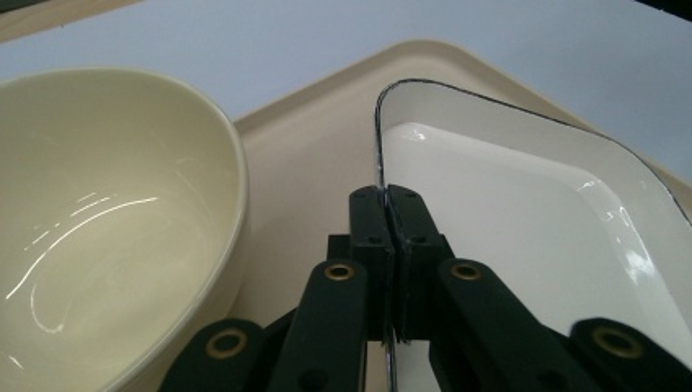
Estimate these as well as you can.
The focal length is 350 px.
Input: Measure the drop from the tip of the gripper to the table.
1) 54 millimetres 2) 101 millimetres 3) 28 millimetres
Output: 1
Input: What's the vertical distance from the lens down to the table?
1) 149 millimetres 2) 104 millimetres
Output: 1
